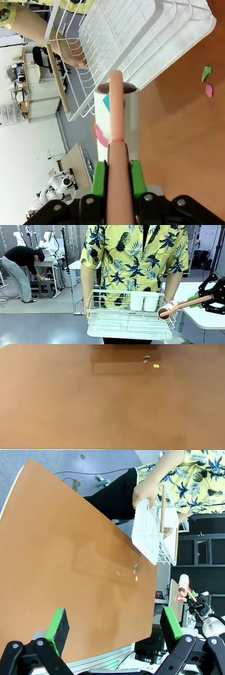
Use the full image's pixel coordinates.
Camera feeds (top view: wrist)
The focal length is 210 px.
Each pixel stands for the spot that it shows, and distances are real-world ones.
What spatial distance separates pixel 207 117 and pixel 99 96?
32.5 cm

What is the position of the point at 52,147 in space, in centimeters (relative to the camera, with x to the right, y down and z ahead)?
(-146.2, 84.9, 493.7)

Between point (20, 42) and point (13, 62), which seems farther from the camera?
point (13, 62)

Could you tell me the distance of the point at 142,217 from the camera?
0.100 meters

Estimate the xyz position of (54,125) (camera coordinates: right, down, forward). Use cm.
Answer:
(-146.4, 32.6, 515.8)

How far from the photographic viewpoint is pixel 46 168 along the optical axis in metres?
4.682

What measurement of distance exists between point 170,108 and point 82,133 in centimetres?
350.6

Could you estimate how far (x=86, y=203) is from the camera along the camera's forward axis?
0.365 feet

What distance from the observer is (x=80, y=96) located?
378.4cm

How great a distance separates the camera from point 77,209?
11.4cm

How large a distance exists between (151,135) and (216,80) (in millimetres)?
295

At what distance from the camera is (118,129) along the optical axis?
0.604 feet

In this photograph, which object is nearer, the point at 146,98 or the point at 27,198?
the point at 146,98

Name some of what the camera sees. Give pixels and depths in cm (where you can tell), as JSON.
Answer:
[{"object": "lint roller", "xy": [117, 148], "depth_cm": 17.1}, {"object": "white wire rack", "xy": [168, 33]}]

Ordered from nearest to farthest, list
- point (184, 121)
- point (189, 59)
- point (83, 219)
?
point (83, 219) < point (189, 59) < point (184, 121)

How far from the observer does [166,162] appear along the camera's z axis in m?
0.593

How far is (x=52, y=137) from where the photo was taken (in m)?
5.038

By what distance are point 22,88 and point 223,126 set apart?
428.6 cm
